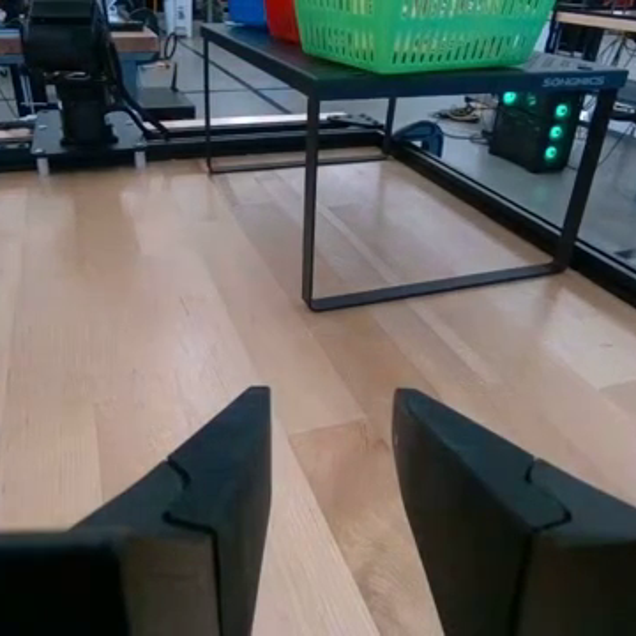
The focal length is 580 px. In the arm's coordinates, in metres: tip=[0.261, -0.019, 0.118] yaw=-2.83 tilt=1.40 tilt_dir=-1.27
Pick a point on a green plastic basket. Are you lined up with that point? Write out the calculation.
Green plastic basket: at (387, 36)
Spot straight below the gripper: below the picture
Gap right in the picture ~ 0.047 m
Gap up in the picture ~ 0.272 m
Picture right, in the arm's axes = (cos(yaw), sin(yaw)) = (cos(-2.83), sin(-2.83)) = (-0.952, -0.307)
Picture up, in the arm's axes = (-sin(yaw), cos(yaw)) = (0.307, -0.952)
Move = gap right * picture right + gap up * picture up = 0.047 * (-0.952, -0.307) + 0.272 * (0.307, -0.952) = (0.039, -0.273) m
Goal = tip + move = (0.261, -0.019) + (0.039, -0.273) = (0.300, -0.292) m
Distance to move = sqrt(0.039**2 + (-0.273)**2) = 0.276 m
Lined up (within 0.02 m)? 0.276 >= 0.02, so no
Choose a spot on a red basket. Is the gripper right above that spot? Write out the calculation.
Red basket: at (278, 25)
Spot straight below the gripper: below the picture
Gap right in the picture ~ -0.016 m
Gap up in the picture ~ 0.442 m
Picture right, in the arm's axes = (cos(yaw), sin(yaw)) = (cos(-2.83), sin(-2.83)) = (-0.952, -0.307)
Picture up, in the arm's axes = (-sin(yaw), cos(yaw)) = (0.307, -0.952)
Move = gap right * picture right + gap up * picture up = -0.016 * (-0.952, -0.307) + 0.442 * (0.307, -0.952) = (0.151, -0.416) m
Goal = tip + move = (0.261, -0.019) + (0.151, -0.416) = (0.412, -0.435) m
Distance to move = sqrt(0.151**2 + (-0.416)**2) = 0.443 m
Lined up (within 0.02 m)? 0.443 >= 0.02, so no
